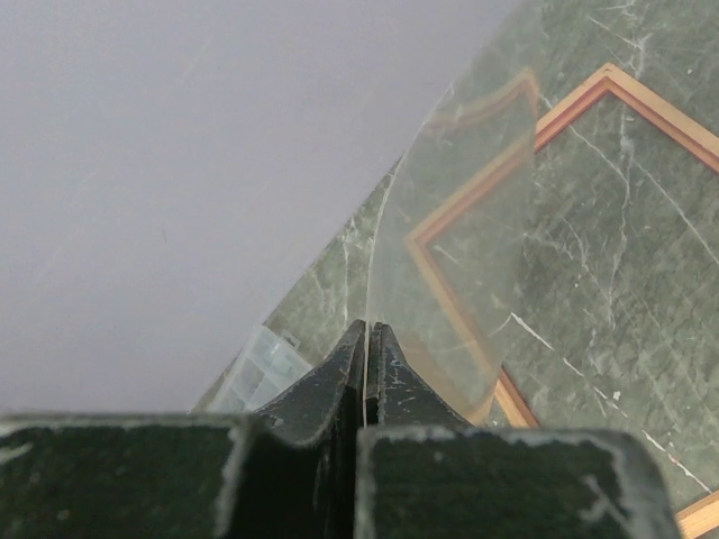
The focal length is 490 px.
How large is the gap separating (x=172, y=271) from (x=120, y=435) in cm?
67.2

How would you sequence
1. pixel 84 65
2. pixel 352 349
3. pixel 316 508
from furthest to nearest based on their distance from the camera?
pixel 84 65 > pixel 352 349 > pixel 316 508

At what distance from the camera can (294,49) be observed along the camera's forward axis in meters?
0.571

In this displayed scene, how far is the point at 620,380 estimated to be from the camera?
1.494ft

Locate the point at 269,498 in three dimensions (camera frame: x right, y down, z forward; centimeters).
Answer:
(-0.7, 1.9, 4.0)

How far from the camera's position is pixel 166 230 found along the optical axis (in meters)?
0.627

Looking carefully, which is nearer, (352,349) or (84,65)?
(352,349)

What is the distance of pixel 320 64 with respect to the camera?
595 millimetres

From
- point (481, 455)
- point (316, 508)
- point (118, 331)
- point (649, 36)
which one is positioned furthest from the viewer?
point (118, 331)

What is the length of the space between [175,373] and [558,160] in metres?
0.638

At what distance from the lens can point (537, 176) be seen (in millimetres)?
587

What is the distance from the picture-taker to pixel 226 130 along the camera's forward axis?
58.8 centimetres

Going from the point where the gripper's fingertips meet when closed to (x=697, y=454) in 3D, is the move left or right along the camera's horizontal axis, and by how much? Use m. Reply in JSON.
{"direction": "right", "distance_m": 0.290}

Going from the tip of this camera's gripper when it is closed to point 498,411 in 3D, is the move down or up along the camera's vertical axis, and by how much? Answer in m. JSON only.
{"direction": "down", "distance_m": 0.136}

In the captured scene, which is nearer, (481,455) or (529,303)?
(481,455)

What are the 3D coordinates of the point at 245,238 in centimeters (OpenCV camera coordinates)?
(-15.8, -4.3, 69.2)

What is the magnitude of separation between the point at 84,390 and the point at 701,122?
0.849m

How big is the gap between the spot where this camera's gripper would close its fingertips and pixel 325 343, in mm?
563

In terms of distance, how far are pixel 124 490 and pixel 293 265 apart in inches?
28.94

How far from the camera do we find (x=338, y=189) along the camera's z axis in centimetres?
71.9

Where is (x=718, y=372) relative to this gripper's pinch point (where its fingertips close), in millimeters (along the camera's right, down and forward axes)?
(317, 74, 260)

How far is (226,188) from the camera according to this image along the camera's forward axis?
63.2cm

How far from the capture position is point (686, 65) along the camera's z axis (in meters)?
0.519

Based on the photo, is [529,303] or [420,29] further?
[420,29]

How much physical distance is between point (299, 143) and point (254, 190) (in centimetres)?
8.6

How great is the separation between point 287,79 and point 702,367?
537 mm

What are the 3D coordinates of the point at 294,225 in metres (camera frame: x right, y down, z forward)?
(-0.093, -0.065, 0.720)
